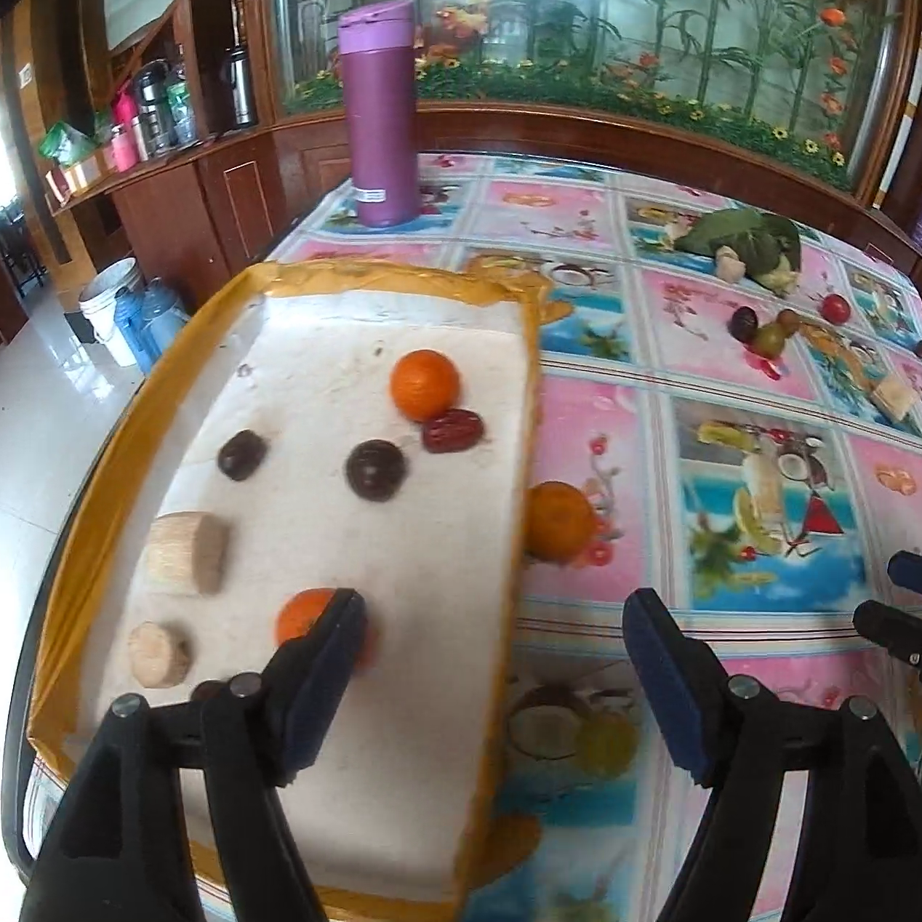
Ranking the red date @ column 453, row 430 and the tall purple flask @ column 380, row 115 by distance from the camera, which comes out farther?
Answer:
tall purple flask
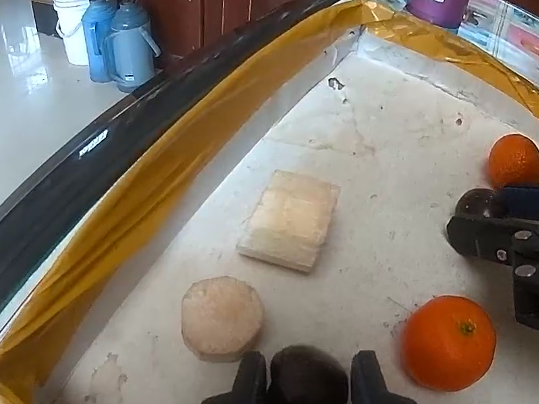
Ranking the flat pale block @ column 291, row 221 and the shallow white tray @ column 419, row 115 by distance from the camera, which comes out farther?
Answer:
shallow white tray
